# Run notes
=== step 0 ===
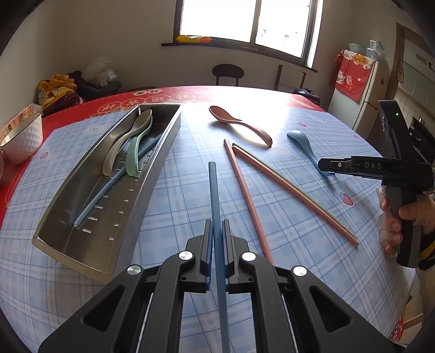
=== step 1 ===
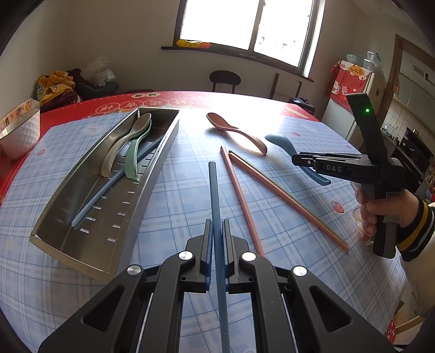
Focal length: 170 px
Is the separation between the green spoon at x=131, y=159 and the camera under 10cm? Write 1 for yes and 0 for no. 0
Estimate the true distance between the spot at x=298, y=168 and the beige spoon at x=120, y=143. 29.1cm
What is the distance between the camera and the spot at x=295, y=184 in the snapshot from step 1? 23.7cm
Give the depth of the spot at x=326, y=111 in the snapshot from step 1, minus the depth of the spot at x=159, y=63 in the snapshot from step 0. 58.4cm
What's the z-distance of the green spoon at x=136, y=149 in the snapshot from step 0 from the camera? 19.9cm
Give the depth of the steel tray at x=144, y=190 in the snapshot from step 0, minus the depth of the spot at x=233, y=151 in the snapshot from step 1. -12.1cm
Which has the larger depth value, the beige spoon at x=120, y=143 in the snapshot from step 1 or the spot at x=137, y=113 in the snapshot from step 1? The spot at x=137, y=113 in the snapshot from step 1
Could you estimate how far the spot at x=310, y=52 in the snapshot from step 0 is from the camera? 119.4cm
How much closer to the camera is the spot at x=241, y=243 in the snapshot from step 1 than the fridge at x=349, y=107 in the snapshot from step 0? 114.3cm
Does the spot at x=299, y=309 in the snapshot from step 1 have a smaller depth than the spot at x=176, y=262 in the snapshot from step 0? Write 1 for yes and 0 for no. 1
